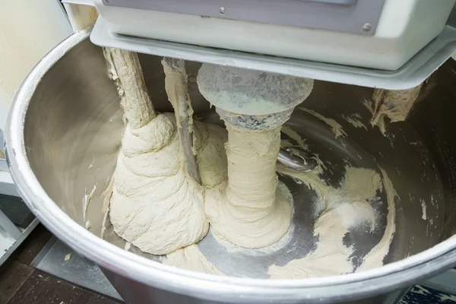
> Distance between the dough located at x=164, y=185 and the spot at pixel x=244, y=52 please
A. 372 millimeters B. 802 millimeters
A
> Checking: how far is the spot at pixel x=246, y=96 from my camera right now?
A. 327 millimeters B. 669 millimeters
B
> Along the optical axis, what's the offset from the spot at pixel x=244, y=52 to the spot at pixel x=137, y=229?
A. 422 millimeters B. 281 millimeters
B
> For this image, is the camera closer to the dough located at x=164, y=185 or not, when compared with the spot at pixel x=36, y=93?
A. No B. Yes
A
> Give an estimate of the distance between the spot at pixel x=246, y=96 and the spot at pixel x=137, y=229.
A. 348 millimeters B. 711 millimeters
A
